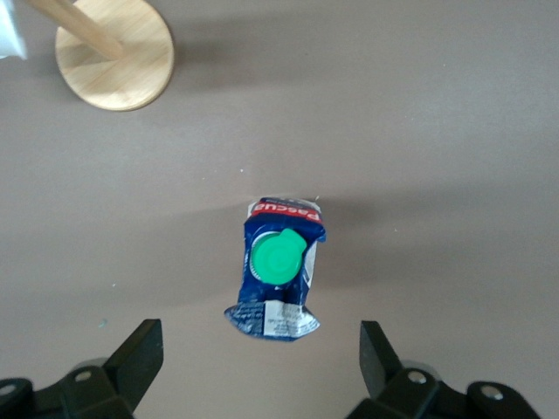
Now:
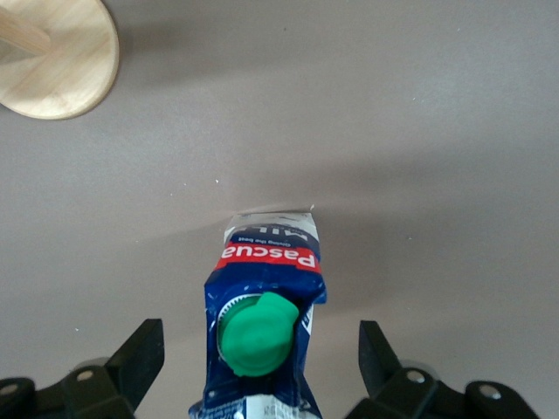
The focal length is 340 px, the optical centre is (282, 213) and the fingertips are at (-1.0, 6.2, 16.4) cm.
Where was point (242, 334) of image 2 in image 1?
[267, 255]
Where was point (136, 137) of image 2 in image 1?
[180, 130]
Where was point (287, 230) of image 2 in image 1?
[299, 202]
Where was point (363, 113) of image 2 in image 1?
[364, 124]
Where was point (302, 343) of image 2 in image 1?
[307, 270]
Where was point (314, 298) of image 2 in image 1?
[317, 237]
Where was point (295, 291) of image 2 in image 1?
[305, 232]
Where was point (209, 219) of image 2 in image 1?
[232, 201]
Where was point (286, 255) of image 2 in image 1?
[300, 211]
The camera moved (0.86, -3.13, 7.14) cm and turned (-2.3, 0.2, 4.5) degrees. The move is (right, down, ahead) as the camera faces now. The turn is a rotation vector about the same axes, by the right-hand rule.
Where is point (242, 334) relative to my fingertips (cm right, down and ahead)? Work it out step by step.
Match in image 1: (267, 255)
Lens distortion: small
With the camera's turn undone = (267, 255) rotated by (2.3, -0.2, -4.5) degrees = (269, 242)
Disparity in y = 242 - 334 = -92 px
Pixels from centre = 242 - 213 = 29 px
Depth = (focal length * move down - pixels from centre * move ahead) / disparity = (340 * (-3.13) - 29 * 7.14) / (-92) = (-1064.2 - 207.06) / (-92) = -1271.26 / (-92) = 13.8 cm
Right of the camera = (x - centre x) * depth / focal length = (242 - 282) * 13.8 / 340 = -1.6 cm
Down from the camera = (y - centre y) * depth / focal length = (334 - 213) * 13.8 / 340 = 4.9 cm
Offset = (right, down, depth) - fingertips = (-1.6, 4.9, 13.8) - (-1.0, 6.2, 16.4) = (-0.6, -1.3, -2.6) cm
Would the fingertips close on that exact spot? maybe
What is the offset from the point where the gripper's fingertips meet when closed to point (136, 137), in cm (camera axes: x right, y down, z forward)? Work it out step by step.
Match in image 1: (180, 130)
Lens distortion: small
With the camera's turn undone = (180, 130) rotated by (2.3, -0.2, -4.5) degrees = (171, 124)
Disparity in x = 171 - 136 = 35 px
Pixels from centre = 171 - 282 = -111 px
Depth = (focal length * move right - pixels from centre * move ahead) / disparity = (340 * 0.86 - (-111) * 7.14) / 35 = (292.4 - (-792.54)) / 35 = 1084.94 / 35 = 31.0 cm
Right of the camera = (x - centre x) * depth / focal length = (136 - 282) * 31.0 / 340 = -13.3 cm
Down from the camera = (y - centre y) * depth / focal length = (137 - 213) * 31.0 / 340 = -6.9 cm
Offset = (right, down, depth) - fingertips = (-13.3, -6.9, 31.0) - (-1.0, 6.2, 16.4) = (-12.3, -13.1, 14.6) cm
Would the fingertips close on that exact spot? no
